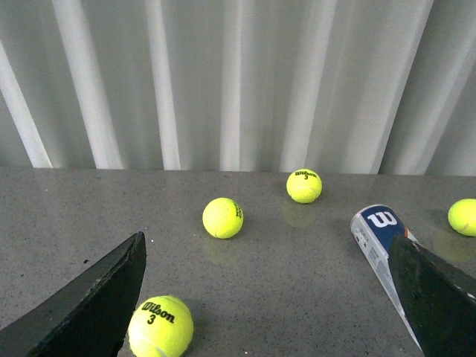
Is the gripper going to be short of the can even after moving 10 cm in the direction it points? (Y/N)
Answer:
Y.
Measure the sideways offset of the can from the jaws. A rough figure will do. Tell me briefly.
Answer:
About 19 cm right.
